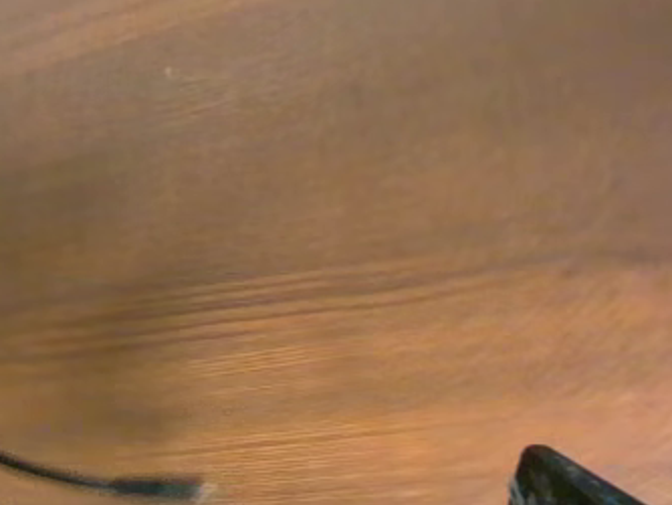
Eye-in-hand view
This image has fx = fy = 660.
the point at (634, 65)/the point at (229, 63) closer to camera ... the point at (634, 65)
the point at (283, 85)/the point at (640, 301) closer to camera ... the point at (640, 301)
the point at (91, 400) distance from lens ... 0.404 metres
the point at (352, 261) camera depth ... 0.410 metres
